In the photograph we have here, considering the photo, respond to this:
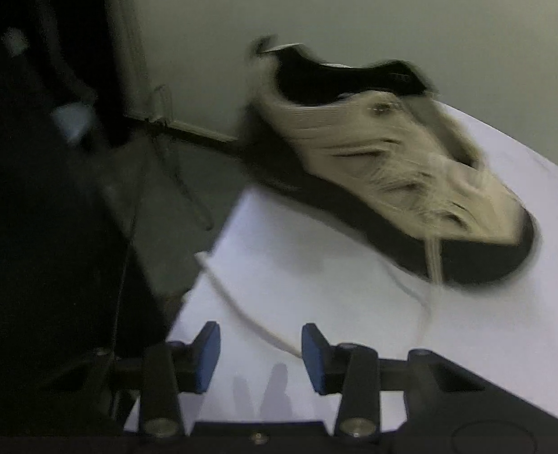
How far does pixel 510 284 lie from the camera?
0.739 feet

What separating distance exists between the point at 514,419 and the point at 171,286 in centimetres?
80.4

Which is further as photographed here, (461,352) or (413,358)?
(461,352)

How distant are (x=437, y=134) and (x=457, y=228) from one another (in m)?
0.07

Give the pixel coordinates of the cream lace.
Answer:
[252, 322]

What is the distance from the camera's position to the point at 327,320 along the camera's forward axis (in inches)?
7.97

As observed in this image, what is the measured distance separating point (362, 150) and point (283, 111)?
56 millimetres

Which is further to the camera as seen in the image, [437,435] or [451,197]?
[451,197]

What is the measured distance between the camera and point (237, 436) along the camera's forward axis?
5.4cm

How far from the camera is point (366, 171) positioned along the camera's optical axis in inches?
8.12

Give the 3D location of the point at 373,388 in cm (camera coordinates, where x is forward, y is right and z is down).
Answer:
(7.0, 2.3, 3.7)

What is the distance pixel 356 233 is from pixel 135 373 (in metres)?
0.19

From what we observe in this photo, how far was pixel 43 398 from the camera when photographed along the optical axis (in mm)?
53

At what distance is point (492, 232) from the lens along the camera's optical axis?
0.649 feet

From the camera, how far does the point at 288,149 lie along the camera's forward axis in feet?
0.77

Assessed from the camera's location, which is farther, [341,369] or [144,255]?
[144,255]

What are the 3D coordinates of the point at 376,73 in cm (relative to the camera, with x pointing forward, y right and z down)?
(20.7, 6.7, -10.6)

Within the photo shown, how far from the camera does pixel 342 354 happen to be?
0.09 m
